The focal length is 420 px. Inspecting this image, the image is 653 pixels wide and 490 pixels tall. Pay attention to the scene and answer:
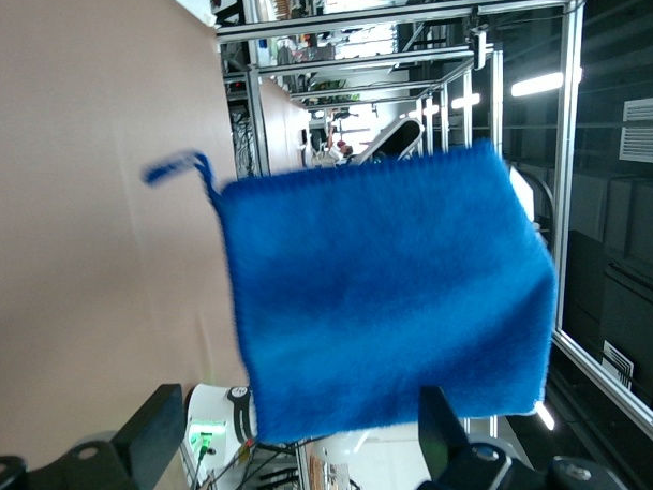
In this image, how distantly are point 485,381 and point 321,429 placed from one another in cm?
8.1

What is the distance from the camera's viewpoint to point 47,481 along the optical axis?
10.2 cm

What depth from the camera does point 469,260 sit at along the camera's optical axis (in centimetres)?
19.3

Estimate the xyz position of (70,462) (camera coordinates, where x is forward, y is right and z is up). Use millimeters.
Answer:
(103, -65, -55)

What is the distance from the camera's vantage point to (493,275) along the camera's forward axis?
0.194 meters

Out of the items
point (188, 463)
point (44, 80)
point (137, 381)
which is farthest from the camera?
point (188, 463)

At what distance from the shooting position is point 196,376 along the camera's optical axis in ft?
3.340

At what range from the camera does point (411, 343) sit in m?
0.195

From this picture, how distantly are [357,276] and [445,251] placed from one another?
4.3 centimetres

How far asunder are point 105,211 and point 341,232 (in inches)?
25.65

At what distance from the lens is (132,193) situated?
0.806m

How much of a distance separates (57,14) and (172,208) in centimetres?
43.7

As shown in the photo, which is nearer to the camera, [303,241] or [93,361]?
[303,241]

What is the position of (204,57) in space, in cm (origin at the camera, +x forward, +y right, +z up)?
(133.2, -39.0, 59.8)

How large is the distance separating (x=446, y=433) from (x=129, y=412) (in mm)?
748

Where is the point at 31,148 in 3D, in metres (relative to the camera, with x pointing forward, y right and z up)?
(0.558, -0.397, 0.130)

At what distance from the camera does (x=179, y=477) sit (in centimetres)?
88.1

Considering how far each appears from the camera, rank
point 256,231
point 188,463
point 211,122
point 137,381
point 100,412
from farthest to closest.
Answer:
point 211,122, point 188,463, point 137,381, point 100,412, point 256,231

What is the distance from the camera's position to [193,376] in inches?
39.50

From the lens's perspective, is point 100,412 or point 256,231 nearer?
point 256,231

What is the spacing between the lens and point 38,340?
53.2 centimetres

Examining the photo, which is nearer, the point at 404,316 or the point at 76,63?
the point at 404,316

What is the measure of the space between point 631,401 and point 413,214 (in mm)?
1415
